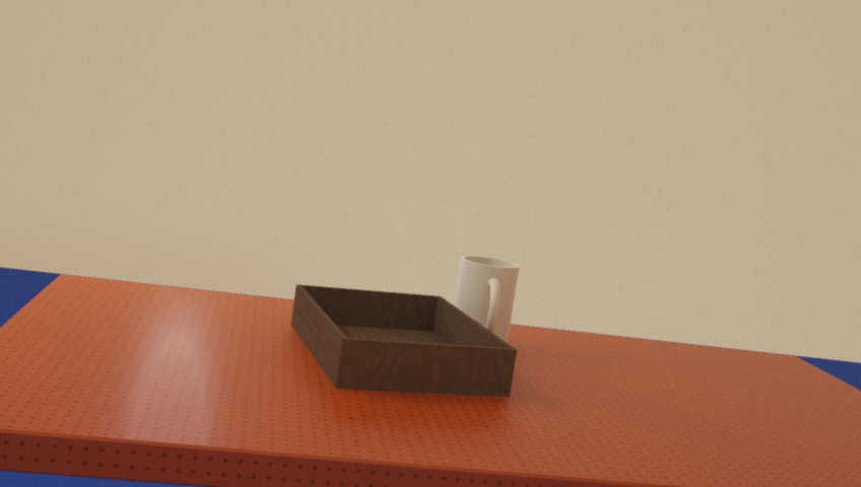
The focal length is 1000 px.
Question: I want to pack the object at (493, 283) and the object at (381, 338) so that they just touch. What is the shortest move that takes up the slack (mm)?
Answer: 7

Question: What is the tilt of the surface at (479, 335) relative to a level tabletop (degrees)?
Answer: 89

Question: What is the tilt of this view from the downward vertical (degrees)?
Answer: 82

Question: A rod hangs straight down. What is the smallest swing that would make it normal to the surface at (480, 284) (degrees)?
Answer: 90

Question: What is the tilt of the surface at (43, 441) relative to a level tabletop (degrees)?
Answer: 90

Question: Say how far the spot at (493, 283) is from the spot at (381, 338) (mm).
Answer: 134

